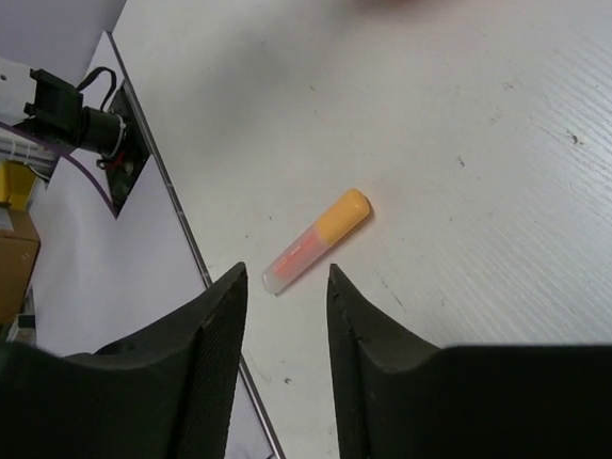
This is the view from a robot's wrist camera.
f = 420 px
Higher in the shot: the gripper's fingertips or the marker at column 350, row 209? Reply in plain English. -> The marker at column 350, row 209 is higher in the shot.
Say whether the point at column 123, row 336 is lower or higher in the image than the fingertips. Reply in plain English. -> In the image, the point at column 123, row 336 appears lower than the fingertips.
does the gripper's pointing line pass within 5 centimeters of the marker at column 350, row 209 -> Nope
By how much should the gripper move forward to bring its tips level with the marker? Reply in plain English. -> Looks like 11.6 centimeters.
